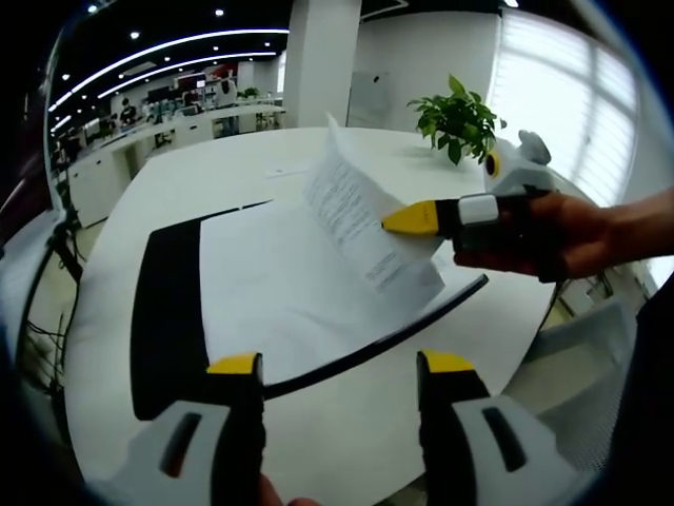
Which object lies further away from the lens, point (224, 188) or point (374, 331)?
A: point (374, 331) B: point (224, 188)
B
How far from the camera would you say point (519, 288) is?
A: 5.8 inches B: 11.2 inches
B
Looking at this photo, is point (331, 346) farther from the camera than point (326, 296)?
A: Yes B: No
B
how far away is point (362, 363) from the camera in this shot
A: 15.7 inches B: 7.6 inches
B
